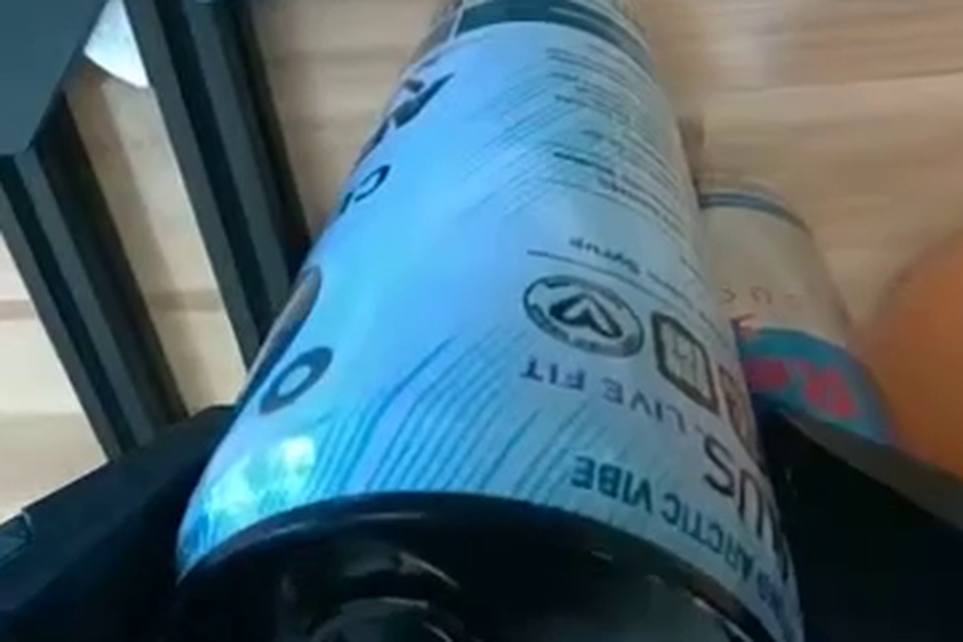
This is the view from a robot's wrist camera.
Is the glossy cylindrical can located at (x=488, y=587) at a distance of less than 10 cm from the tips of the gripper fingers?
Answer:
Yes
